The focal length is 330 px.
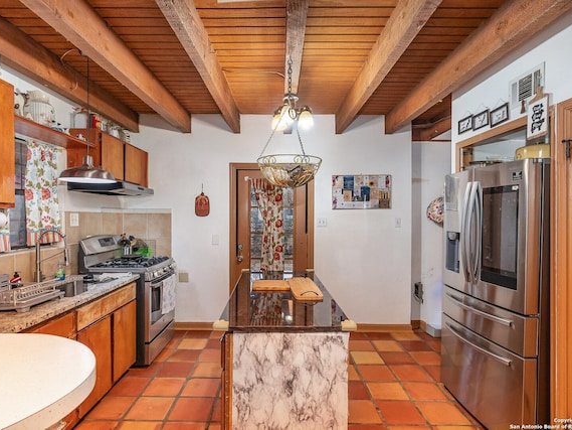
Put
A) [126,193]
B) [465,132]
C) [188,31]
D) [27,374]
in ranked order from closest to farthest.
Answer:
[27,374], [188,31], [465,132], [126,193]

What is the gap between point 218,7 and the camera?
6.31 feet

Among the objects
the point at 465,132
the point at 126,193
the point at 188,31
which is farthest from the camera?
the point at 126,193

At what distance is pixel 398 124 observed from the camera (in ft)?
11.9

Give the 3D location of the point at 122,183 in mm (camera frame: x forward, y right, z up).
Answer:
(2997, -1506, 286)

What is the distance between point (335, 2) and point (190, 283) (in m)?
3.26

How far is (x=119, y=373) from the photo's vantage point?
8.65 ft

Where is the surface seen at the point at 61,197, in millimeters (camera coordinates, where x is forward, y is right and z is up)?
(2891, -2000, 152)

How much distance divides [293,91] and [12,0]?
6.30 ft

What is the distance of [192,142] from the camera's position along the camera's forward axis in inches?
157

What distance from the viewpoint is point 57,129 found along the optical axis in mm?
2394

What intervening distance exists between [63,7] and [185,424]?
8.21 feet

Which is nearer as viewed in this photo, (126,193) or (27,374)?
(27,374)

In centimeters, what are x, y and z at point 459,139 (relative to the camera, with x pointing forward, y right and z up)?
(276, 141, 61)

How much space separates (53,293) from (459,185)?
2.86m

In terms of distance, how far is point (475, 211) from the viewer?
230cm

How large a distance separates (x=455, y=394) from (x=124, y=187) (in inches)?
128

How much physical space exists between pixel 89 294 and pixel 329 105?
2.95 metres

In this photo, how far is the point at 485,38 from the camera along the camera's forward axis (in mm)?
2056

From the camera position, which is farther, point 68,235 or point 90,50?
point 68,235

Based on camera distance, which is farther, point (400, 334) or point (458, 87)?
point (400, 334)

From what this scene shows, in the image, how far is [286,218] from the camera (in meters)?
4.09

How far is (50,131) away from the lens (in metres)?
2.30
